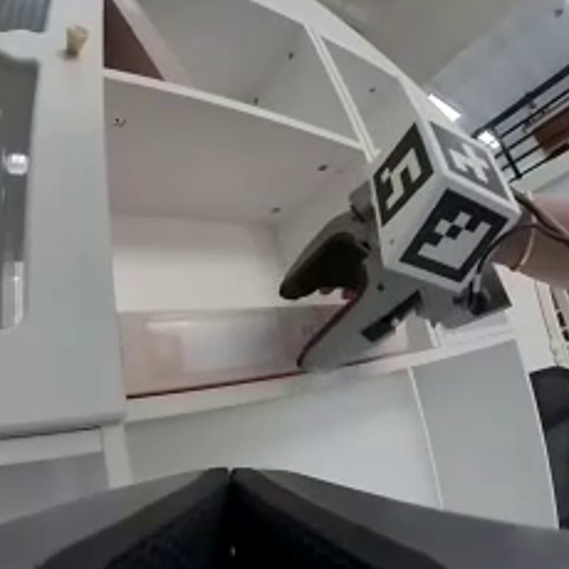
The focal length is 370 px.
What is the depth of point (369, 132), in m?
0.799
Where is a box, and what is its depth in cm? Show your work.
Position in the image: (191, 350)
Edge pixels: (229, 310), (233, 382)
Size in the image = √((233 - 229)² + (382 - 310)²) = 72 px
Real size ≈ 5.3 cm
Distance from the camera = focal length × real size / size in the image = 370 × 5.3 / 72 = 27.2 cm
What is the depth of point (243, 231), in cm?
63.6
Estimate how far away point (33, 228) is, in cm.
22.0
